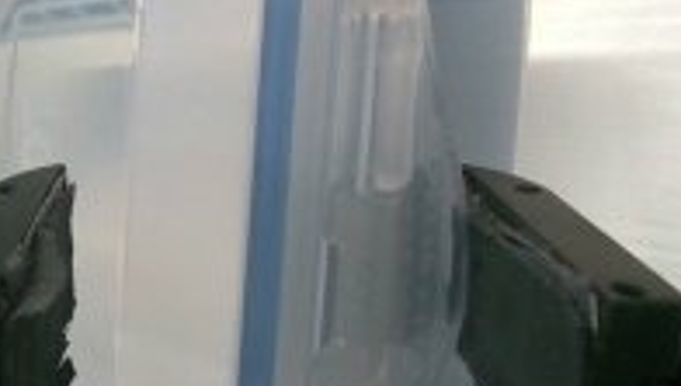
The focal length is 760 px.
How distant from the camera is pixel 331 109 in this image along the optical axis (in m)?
0.080

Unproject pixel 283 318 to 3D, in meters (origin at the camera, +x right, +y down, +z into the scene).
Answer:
(-0.006, 0.013, 0.079)

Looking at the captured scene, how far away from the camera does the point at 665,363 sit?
77mm

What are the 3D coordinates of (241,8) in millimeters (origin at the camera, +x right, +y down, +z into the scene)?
(-11, -20, 82)

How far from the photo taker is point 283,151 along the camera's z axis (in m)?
0.078

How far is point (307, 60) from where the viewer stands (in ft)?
0.256

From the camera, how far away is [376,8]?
0.081 m

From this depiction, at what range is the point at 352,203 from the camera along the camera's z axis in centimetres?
8.3

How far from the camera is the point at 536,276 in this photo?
85 mm

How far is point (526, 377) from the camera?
0.289 feet

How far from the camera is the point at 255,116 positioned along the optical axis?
0.081 meters

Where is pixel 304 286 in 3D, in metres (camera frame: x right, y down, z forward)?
(-0.004, 0.010, 0.080)
